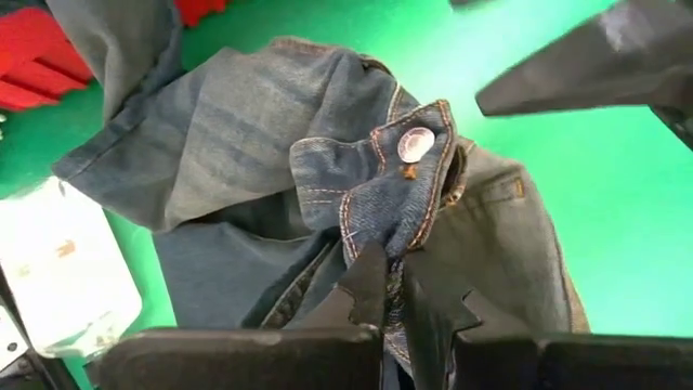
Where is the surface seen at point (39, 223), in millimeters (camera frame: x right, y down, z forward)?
(-267, 22, 299)

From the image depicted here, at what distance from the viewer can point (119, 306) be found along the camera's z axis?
31.3 centimetres

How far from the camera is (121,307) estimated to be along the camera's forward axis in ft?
1.032

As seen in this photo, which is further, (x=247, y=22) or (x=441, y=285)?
(x=247, y=22)

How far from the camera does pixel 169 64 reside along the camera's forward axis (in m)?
0.266

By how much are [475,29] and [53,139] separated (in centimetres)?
43.8

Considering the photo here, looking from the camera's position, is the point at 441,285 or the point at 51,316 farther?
the point at 51,316

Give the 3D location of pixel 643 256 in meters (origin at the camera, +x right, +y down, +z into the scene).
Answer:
(0.273, 0.053, 0.321)

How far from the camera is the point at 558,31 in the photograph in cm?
34.3

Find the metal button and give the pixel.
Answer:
(415, 145)

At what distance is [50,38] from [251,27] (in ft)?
0.545

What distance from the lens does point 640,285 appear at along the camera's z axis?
0.319m

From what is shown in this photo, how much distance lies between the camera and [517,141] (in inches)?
13.20

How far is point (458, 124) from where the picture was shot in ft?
1.110

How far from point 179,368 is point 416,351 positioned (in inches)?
2.22

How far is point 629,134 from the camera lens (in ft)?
1.087

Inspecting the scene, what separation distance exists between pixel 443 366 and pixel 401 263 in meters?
0.033
